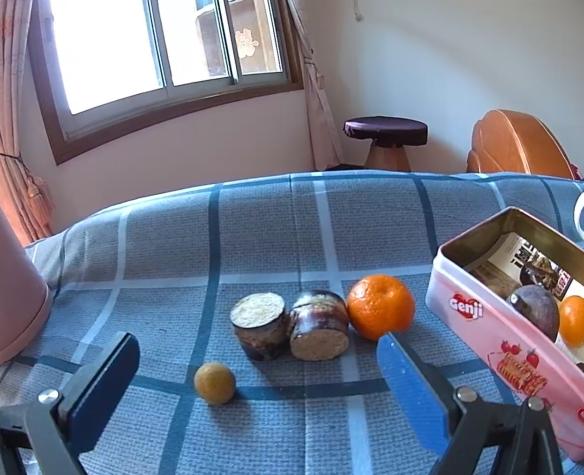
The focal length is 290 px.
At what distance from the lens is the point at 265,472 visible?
111 mm

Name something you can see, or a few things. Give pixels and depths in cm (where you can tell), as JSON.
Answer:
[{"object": "pink Genji tin", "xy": [500, 344]}, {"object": "small brown longan", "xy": [214, 383], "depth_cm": 14.4}]

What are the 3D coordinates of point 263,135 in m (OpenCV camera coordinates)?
(-0.170, -0.643, 1.727)

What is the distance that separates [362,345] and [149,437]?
150mm

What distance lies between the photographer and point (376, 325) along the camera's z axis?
16.9 centimetres

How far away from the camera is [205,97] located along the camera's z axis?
1257mm

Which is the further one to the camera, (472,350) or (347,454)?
(472,350)

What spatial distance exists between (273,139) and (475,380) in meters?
1.858

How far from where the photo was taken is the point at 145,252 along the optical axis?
0.258 metres

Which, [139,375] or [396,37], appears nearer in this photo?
[139,375]

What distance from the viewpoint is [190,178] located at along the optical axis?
128.8 cm

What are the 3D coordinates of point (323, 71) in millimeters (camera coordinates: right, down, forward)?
(304, -1419, 2168)

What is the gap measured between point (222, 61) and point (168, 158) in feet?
2.537

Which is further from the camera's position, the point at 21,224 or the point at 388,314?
the point at 21,224

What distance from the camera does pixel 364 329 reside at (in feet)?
0.568

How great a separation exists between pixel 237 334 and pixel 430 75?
7.930ft

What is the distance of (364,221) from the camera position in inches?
10.33

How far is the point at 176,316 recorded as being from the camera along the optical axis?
0.711 feet
